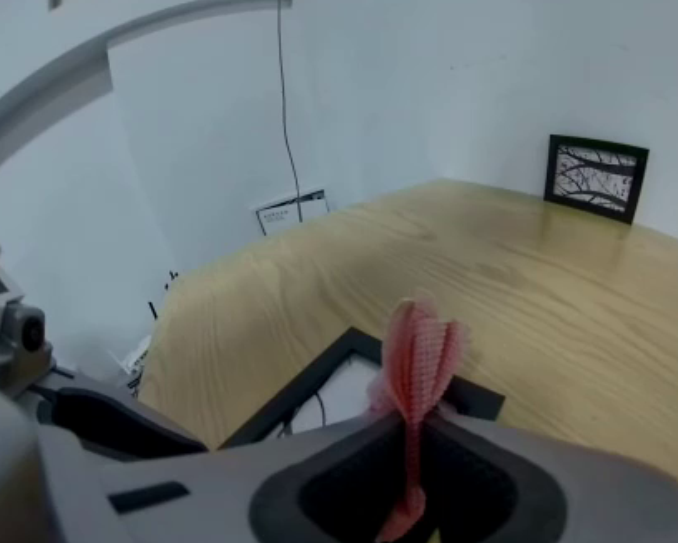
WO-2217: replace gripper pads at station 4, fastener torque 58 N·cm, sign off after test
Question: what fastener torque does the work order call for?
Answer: 58 N·cm

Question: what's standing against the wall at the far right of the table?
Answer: a black picture frame

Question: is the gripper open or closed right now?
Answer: closed, pinching something

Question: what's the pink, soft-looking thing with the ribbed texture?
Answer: It's a piece of pink cloth.

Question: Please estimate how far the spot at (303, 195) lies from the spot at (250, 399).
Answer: 94.0 centimeters

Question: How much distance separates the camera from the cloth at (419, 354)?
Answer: 9.5 centimeters

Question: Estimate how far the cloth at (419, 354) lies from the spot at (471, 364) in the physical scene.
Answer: 6.3 centimeters

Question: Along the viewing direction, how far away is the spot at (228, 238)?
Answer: 98.4 centimeters

